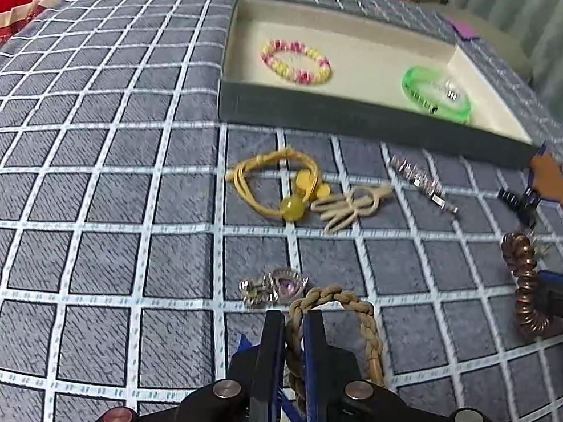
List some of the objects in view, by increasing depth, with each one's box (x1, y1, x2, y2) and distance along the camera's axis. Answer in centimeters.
1. silver hair clip: [238, 267, 308, 307], 17.3 cm
2. yellow cord bracelet: [225, 147, 322, 222], 19.5 cm
3. beige hair tie: [310, 183, 392, 234], 20.7 cm
4. silver hair clip: [390, 156, 459, 216], 24.4 cm
5. pink yellow bead bracelet: [261, 39, 332, 85], 29.0 cm
6. green bracelet: [402, 66, 472, 124], 30.9 cm

